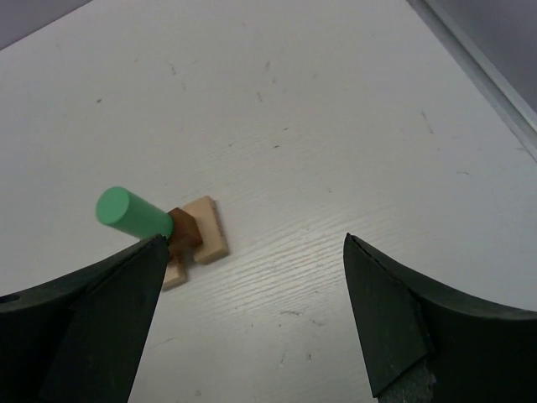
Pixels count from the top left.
- If the light tan block located at 202,209 is pushed straight away from the green block located at 120,210, which way does the light tan block located at 202,209 slide in the image, right or left?
= right
- To look directly at the green block located at 120,210, should a person facing the camera head-on turn right or left?
= right
